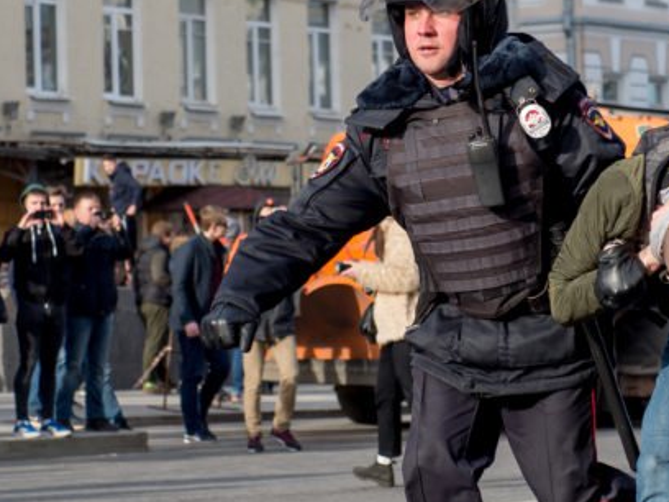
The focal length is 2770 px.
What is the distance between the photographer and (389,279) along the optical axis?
16494 mm

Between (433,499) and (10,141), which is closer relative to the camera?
(433,499)

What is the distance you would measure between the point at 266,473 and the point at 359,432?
5.49 m

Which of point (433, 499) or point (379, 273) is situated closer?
point (433, 499)

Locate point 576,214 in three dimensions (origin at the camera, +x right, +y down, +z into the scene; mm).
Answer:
(631, -96, 7205)

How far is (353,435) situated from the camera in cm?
2165

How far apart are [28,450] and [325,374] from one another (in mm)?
2996

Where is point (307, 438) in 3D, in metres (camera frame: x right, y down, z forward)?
(-0.20, 1.43, 21.13)

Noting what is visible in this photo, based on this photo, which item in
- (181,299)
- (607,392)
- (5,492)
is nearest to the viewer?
(607,392)

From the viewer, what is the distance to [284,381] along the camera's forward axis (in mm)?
19107

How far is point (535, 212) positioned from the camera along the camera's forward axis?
282 inches

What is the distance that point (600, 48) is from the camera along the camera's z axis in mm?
50169

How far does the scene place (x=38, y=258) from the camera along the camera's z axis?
1970 cm

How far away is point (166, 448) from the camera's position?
65.1 feet

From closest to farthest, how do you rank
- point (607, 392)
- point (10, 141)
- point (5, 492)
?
point (607, 392)
point (5, 492)
point (10, 141)

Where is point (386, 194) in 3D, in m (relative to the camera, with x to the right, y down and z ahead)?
(0.14, -0.15, 7.47)

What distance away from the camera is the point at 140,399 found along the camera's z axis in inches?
1033

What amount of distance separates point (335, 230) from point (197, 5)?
32.2 meters

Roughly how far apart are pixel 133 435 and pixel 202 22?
20.3m

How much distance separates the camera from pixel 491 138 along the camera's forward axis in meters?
7.12

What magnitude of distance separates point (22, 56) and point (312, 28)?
21.9 ft

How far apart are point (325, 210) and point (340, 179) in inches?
3.7

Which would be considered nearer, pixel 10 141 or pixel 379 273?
pixel 379 273
